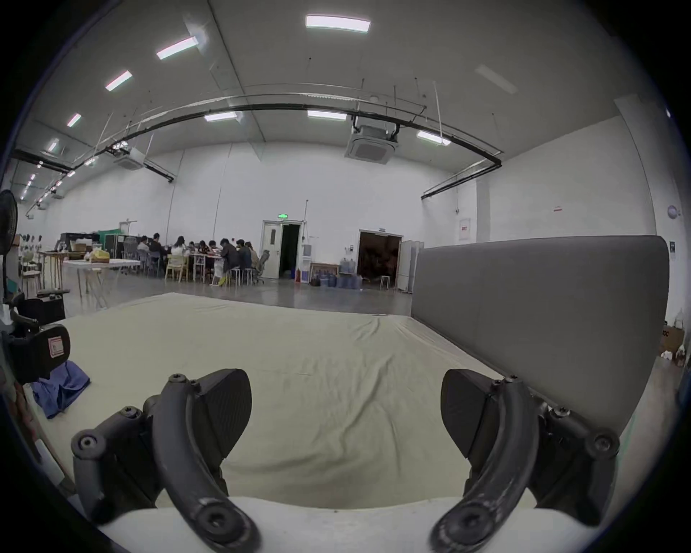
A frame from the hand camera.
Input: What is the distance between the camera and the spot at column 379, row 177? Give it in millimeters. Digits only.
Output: 7231
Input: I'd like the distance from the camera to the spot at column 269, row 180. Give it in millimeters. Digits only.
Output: 6674
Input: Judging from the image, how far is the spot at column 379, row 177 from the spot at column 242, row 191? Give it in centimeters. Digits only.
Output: 525.0
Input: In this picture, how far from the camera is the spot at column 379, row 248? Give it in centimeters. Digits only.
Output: 785.3
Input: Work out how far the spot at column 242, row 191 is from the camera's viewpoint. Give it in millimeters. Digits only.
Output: 6553
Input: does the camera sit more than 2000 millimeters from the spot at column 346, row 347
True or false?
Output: False
